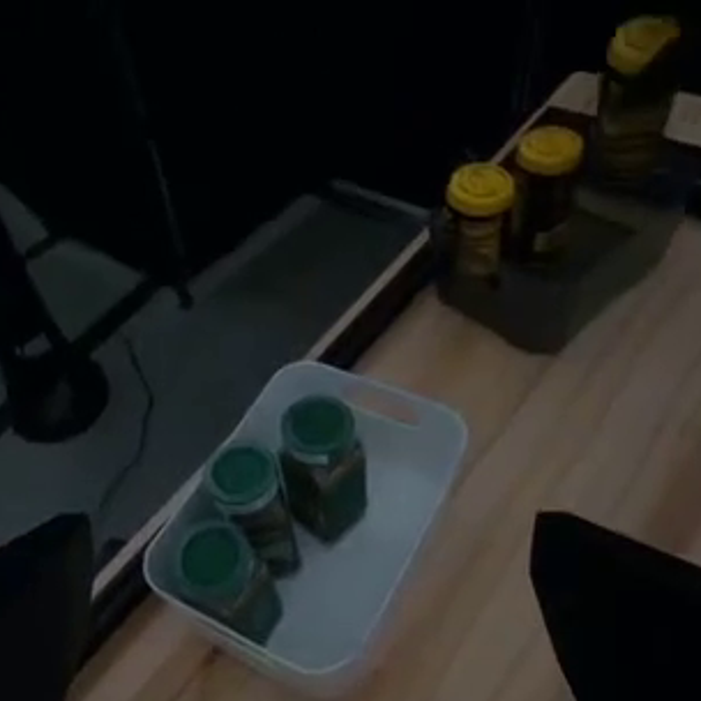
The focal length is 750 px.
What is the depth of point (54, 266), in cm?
208.0
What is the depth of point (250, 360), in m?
1.757
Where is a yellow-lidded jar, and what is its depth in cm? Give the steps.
Position in the image: (480, 187)
Opposite edges: (473, 276), (482, 161)
Size in pixels = sqrt((482 - 473)^2 + (276 - 161)^2) = 115 px
Real size ≈ 8.6 cm
Depth = focal length * real size / size in pixels = 750 * 8.6 / 115 = 56.1 cm
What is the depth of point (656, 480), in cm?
51.7
